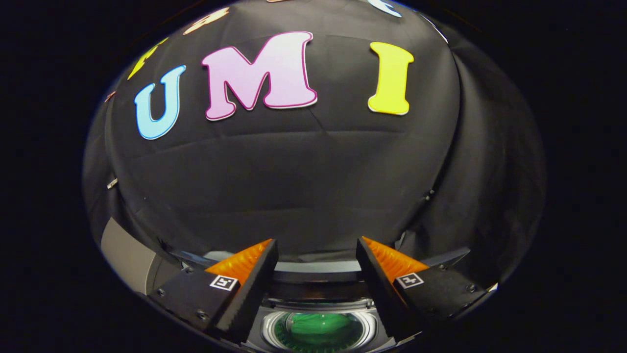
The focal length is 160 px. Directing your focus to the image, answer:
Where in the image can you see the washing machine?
[318,298]

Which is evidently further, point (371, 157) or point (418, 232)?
point (418, 232)

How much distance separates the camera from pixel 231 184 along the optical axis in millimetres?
226

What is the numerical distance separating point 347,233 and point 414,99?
14.10 inches

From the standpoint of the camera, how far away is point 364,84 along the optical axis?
17.2cm

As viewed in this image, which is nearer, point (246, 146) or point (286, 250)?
point (246, 146)

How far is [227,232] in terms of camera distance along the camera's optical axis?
0.990 feet

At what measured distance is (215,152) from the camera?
0.189 metres

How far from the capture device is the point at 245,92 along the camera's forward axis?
15.0 cm

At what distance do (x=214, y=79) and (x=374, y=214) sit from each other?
1.333 ft

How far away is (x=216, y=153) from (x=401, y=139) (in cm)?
29.6

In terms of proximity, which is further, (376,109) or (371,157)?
(371,157)

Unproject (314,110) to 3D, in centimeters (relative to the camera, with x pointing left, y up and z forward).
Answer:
(0.5, 10.2, 18.5)

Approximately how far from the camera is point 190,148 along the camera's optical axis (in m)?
0.172

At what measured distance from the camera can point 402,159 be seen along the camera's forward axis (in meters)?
0.259

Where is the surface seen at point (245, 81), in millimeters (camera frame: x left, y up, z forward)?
(88, 136, 140)

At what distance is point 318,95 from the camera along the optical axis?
17.4cm

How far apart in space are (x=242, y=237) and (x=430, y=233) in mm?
481
